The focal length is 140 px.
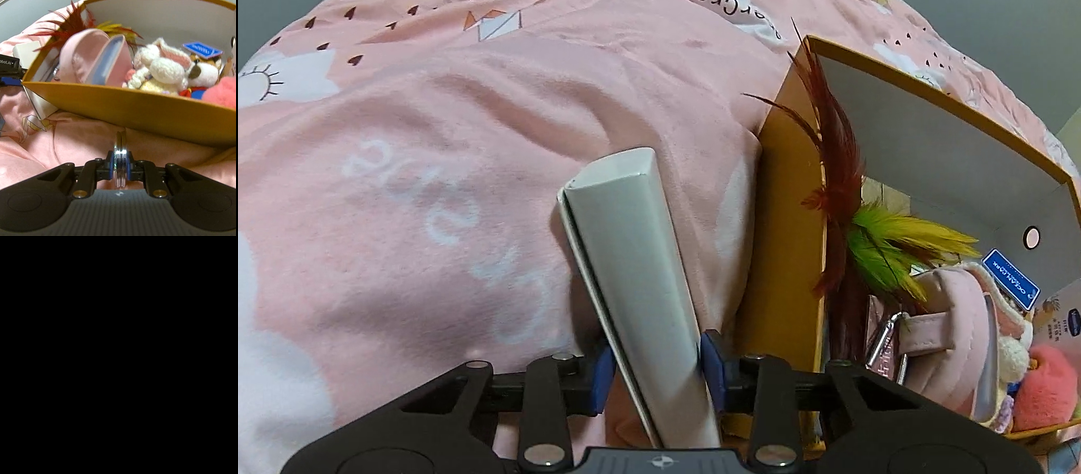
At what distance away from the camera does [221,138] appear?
0.374 ft

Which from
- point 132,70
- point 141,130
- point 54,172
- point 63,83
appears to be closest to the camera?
point 54,172

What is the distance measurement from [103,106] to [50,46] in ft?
0.444

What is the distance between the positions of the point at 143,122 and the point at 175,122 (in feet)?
0.130

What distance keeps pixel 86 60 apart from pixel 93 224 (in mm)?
141

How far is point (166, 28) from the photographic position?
218mm

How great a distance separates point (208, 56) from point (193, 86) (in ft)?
0.156

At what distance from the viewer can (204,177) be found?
60 mm

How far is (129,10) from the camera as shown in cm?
20.6

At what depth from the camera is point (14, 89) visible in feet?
0.655

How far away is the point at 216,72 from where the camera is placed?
0.416ft

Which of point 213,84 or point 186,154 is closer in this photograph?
point 213,84

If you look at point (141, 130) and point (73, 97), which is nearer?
point (73, 97)

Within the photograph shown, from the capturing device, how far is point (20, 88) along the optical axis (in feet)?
0.686

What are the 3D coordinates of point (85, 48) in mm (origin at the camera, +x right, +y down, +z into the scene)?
(-35, -74, 129)

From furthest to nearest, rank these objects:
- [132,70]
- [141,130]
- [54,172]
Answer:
[141,130] > [132,70] > [54,172]

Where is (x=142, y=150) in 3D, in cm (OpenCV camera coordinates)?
(3.3, 4.4, 17.5)

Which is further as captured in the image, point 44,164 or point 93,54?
point 44,164

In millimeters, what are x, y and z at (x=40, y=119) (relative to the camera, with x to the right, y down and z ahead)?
(-143, 1, 223)

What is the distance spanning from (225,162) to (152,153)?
9.4cm

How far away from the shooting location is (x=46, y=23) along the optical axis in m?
0.230

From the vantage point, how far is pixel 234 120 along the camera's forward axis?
76mm

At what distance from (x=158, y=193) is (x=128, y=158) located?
5.4cm
